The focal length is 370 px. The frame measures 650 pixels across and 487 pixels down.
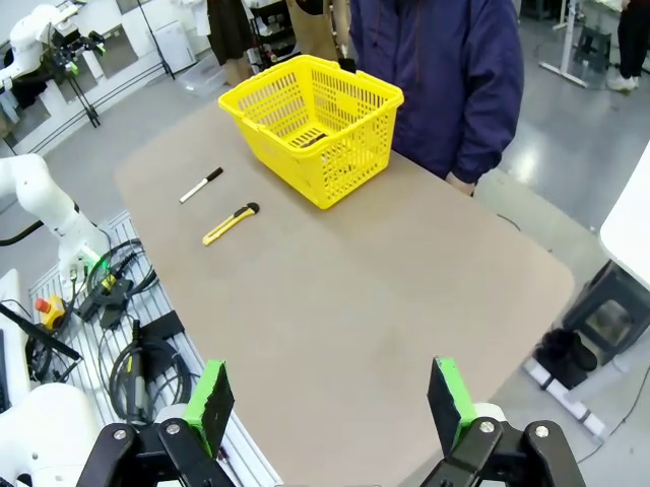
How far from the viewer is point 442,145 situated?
71.6 cm

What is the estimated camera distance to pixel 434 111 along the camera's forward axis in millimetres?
661

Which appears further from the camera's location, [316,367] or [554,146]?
[554,146]

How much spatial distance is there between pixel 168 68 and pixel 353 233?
3854mm

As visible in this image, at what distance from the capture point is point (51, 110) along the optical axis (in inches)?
122.38

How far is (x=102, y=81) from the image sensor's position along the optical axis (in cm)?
330.0

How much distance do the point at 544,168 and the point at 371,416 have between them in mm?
1773

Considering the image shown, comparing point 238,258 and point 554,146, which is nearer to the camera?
point 238,258

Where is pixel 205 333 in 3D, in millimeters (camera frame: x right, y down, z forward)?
(-217, 154, 698)

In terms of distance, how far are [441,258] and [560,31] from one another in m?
3.404

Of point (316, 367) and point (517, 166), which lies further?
point (517, 166)

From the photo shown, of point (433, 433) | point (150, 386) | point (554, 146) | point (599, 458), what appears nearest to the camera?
point (433, 433)

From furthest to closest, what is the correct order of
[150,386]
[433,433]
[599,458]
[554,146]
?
1. [554,146]
2. [599,458]
3. [150,386]
4. [433,433]

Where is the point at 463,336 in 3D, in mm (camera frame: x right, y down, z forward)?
(227, 125, 532)

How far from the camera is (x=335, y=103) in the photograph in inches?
31.43

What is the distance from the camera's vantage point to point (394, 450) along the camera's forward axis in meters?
0.471

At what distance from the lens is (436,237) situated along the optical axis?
2.129 feet

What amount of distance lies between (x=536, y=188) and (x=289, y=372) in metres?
1.642

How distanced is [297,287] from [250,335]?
124 millimetres

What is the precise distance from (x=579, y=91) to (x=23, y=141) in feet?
17.147

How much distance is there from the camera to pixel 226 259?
2.605 feet

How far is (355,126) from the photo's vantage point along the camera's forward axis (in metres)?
0.601

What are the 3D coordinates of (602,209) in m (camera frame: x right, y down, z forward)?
(1.397, -0.221, 1.416)
